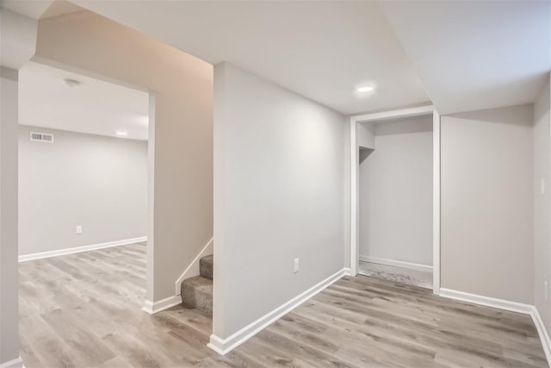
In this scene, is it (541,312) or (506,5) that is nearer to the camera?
(506,5)

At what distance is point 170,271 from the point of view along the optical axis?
3012 mm

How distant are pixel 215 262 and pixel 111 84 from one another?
2167mm

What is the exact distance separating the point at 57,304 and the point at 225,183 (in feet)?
8.25

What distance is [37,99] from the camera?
3512mm

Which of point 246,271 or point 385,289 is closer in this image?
point 246,271

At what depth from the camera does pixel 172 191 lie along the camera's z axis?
303 cm

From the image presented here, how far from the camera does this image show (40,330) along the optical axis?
251cm

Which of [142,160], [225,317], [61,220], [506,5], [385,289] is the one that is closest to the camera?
[506,5]

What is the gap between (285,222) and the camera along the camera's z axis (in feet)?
9.46

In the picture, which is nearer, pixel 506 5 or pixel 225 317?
pixel 506 5

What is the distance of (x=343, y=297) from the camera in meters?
3.29

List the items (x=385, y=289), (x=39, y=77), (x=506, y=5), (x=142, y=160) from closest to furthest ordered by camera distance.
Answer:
(x=506, y=5), (x=39, y=77), (x=385, y=289), (x=142, y=160)

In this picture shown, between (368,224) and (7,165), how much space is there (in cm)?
455

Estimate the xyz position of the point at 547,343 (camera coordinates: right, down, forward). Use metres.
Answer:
(2.10, 1.23, 2.18)

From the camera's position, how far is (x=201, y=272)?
328 centimetres

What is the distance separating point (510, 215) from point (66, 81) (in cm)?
479

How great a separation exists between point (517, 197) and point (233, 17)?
10.6 feet

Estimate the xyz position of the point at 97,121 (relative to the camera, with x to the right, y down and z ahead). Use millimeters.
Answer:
(-2985, -1041, 4750)

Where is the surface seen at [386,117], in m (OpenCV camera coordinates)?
(1.48, -0.89, 3.78)

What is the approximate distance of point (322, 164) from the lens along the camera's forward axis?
3.55 m

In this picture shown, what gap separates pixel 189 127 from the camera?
318cm

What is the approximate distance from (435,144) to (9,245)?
4.05 m
